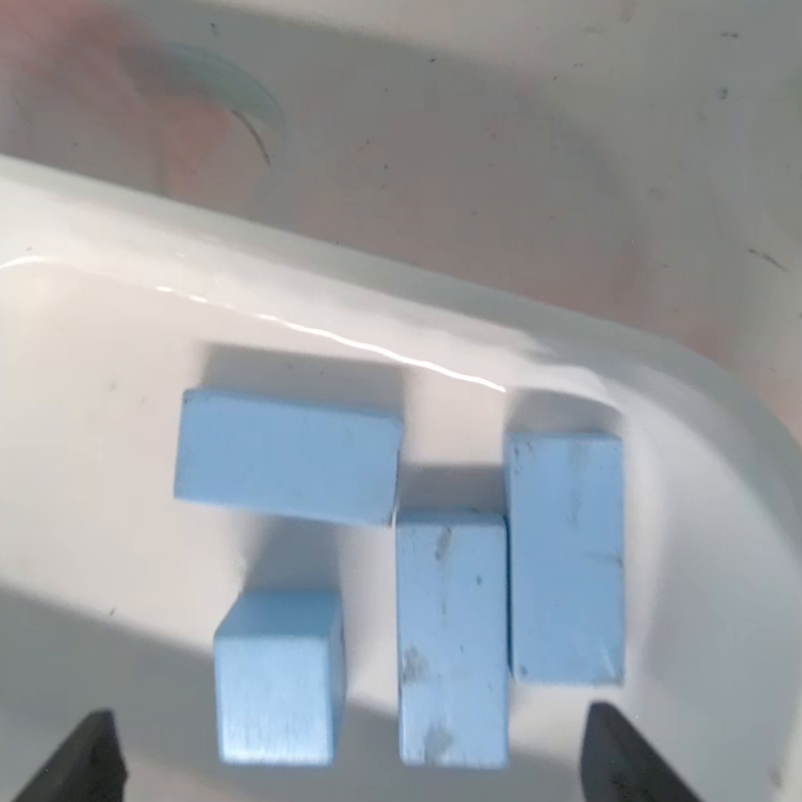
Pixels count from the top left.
Q: If objects in the photo were listed from top to bottom, which of the long blue brick @ 562,467 or the blue cube @ 282,635 would come earlier?
A: the long blue brick
Q: If this image were mirrored left-to-right, would the long blue brick @ 562,467 then be to the right or left of the blue cube @ 282,635?
A: left
